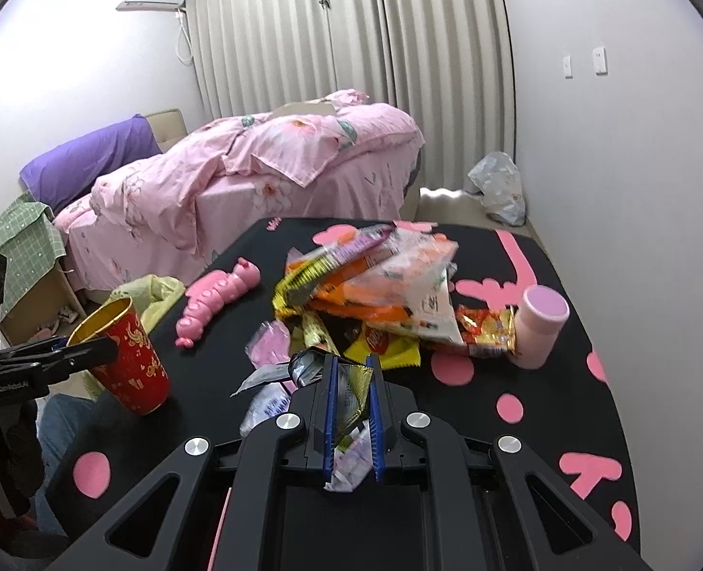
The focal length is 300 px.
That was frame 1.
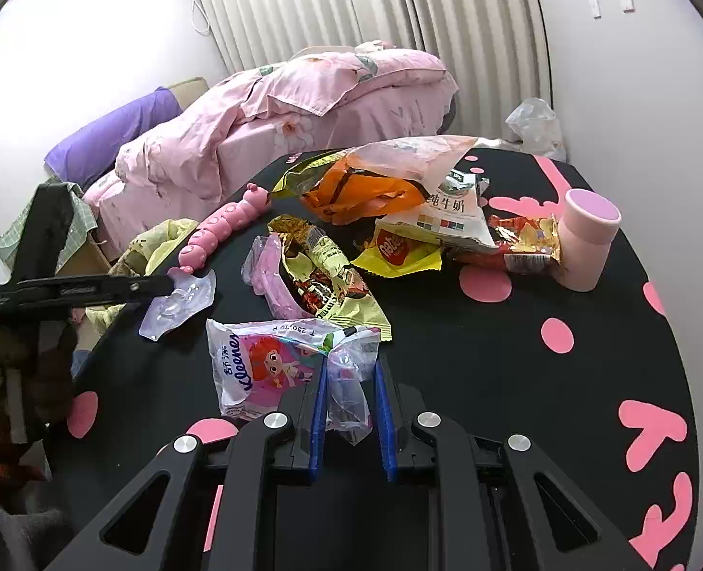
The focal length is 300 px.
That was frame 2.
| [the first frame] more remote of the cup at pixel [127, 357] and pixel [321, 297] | pixel [321, 297] |
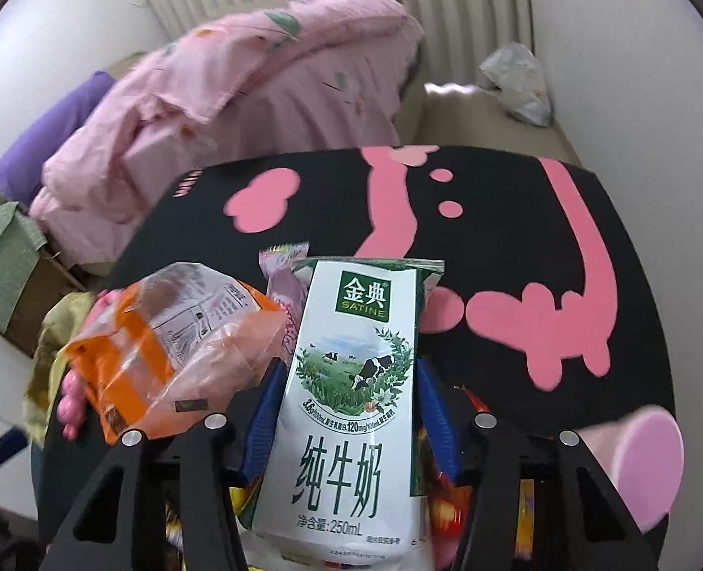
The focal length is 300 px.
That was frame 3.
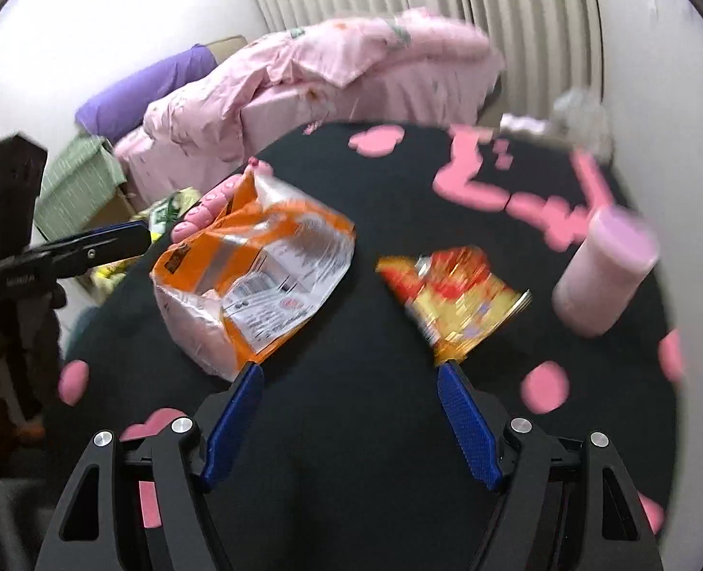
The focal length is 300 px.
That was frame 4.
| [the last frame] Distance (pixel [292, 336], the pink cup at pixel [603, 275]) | 190 mm |
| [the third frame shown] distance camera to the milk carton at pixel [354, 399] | 104 mm |
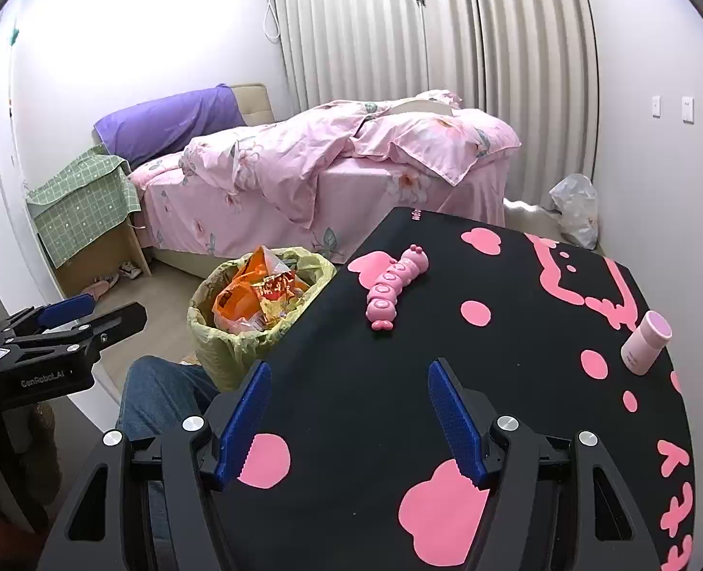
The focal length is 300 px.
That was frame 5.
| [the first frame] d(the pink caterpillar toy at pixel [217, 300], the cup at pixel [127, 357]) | 158 mm |
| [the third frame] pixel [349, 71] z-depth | 414 mm |
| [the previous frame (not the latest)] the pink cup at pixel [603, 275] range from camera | 118 mm |
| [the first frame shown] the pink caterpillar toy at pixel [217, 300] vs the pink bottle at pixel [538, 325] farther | the pink caterpillar toy |
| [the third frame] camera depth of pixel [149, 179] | 440 mm |
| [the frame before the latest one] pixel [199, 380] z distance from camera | 169 mm |
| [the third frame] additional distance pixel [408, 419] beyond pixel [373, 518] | 25 mm |
